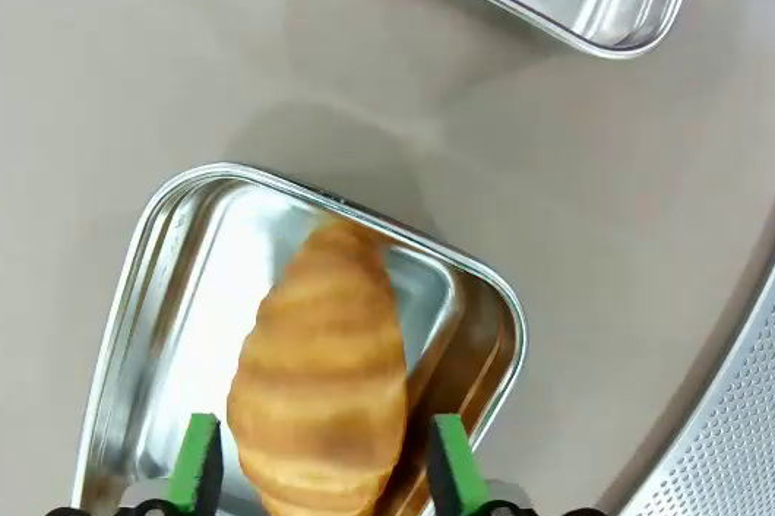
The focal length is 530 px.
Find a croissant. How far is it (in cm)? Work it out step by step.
Location: (320, 382)
Edge pixels: (238, 359), (406, 408)
Span in the image = sqrt((406 - 238)^2 + (408 - 359)^2) = 175 px
True span ≈ 6.4 cm
Depth = focal length * true span / span in the image = 530 * 6.4 / 175 = 19.4 cm
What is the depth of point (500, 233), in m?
0.204
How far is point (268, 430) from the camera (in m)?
0.179
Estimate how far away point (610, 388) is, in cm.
22.3
